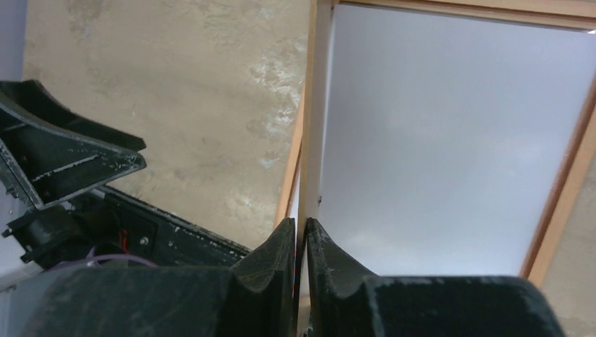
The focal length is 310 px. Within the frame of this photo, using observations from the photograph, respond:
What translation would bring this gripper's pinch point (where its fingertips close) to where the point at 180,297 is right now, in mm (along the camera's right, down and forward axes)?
(-11, -13, -117)

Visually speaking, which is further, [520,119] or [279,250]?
[520,119]

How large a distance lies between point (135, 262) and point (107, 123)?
257mm

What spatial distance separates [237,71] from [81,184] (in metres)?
0.27

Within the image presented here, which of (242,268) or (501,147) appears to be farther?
(501,147)

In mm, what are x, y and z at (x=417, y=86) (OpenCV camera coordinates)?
(142, -109, 382)

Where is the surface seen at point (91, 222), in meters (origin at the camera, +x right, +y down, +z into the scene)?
(-0.356, 0.083, 0.506)

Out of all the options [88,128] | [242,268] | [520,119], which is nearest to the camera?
[242,268]

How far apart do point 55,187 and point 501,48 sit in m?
0.47

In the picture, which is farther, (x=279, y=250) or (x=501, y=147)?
(x=501, y=147)

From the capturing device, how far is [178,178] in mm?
509

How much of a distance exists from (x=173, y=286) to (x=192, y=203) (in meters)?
0.51

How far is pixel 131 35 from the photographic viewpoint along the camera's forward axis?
1.654 ft

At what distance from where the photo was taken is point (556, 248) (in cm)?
35.7

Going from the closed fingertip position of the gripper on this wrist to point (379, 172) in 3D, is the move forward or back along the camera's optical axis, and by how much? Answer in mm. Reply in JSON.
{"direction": "forward", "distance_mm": 260}

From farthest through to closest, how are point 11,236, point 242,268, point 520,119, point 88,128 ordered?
1. point 11,236
2. point 520,119
3. point 88,128
4. point 242,268

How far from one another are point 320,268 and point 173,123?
48.0 centimetres

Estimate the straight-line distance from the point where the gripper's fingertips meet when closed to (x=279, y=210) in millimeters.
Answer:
311

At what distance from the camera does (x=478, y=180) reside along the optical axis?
14.71 inches

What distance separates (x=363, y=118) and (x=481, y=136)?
5.65 inches

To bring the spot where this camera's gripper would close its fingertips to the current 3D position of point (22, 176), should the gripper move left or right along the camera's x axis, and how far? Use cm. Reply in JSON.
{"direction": "left", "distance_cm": 20.7}

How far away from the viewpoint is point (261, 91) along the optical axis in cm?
44.6

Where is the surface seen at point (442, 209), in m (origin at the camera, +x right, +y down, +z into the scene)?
(0.178, 0.047, 0.390)

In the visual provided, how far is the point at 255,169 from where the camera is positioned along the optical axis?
0.46 meters

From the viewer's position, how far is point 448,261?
39.5cm

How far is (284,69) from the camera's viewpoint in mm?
431

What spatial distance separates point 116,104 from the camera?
1.741 feet
